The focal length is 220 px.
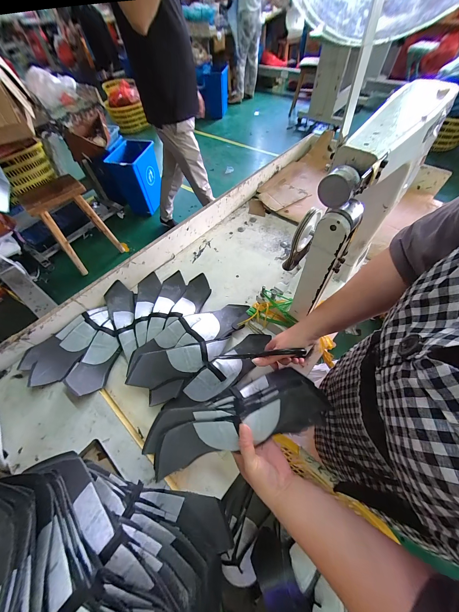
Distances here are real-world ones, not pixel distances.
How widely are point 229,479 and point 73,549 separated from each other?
9.96 inches

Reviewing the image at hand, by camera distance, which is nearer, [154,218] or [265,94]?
[154,218]

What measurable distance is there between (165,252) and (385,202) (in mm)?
555

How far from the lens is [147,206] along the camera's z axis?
173.5cm

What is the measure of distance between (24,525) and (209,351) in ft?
1.103

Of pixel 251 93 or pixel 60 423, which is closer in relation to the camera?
pixel 60 423

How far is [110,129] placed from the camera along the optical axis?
1.495 meters

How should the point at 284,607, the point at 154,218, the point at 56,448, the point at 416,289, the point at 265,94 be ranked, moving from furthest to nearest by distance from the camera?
the point at 265,94, the point at 154,218, the point at 284,607, the point at 56,448, the point at 416,289

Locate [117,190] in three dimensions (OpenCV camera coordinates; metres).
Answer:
(-0.861, -0.893, 1.680)

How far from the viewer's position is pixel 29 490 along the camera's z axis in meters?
0.259

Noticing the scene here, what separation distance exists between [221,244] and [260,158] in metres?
1.680

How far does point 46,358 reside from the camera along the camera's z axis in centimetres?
50.0

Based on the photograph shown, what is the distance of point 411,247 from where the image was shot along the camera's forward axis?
1.015ft

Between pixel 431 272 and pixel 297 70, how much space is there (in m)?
2.657

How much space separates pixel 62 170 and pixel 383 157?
2351 millimetres

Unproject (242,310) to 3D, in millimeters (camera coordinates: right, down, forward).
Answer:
(33, 13, 576)

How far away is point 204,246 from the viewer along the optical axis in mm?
722

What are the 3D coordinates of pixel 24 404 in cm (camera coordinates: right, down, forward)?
(-43.4, 20.9, 46.2)

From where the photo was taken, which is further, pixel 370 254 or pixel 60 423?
pixel 370 254

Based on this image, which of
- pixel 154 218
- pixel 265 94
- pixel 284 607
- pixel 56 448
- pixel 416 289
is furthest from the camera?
pixel 265 94

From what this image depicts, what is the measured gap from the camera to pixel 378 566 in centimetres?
23.2

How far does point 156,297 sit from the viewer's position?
0.624 m

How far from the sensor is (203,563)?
310 millimetres
